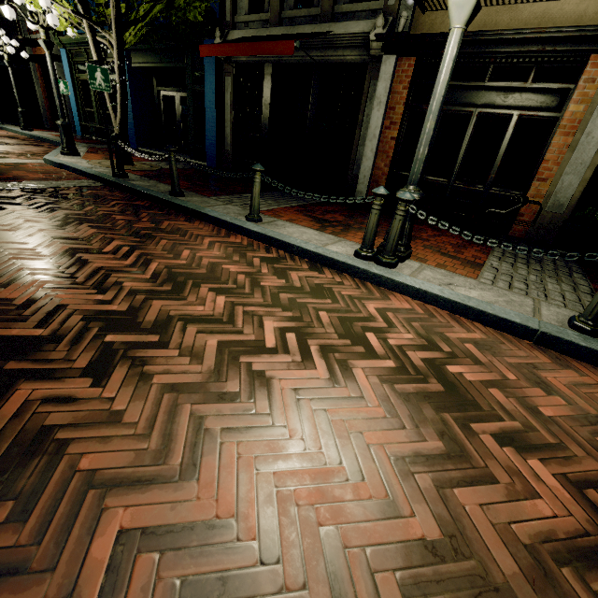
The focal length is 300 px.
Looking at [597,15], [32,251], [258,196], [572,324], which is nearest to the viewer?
[572,324]

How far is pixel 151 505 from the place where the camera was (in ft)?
4.08

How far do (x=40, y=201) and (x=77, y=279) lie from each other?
327cm

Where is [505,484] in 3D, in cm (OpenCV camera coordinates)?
(105, 94, 152)

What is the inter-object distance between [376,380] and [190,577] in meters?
1.43

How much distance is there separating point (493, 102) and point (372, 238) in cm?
494

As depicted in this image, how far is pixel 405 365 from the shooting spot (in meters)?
2.26

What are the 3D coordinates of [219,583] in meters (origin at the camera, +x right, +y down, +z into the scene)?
(-0.28, 1.01, 1.06)

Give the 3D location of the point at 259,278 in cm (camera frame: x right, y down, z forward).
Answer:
(-44, -22, 329)

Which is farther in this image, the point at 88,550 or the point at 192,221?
the point at 192,221

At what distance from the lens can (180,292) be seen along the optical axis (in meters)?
2.81

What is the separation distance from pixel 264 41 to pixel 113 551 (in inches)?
333

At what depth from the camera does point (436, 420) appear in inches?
72.2

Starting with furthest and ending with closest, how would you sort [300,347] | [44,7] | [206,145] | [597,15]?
[206,145] > [44,7] > [597,15] > [300,347]

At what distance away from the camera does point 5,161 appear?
7.43 m

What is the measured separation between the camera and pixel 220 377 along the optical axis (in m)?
1.93

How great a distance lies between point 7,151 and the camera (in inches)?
346

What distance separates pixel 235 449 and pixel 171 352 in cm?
89

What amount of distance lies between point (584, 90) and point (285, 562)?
25.7 ft

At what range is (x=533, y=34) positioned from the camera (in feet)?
16.8

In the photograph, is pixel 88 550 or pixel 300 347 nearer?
pixel 88 550

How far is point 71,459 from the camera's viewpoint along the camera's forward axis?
137cm

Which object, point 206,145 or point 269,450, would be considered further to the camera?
point 206,145
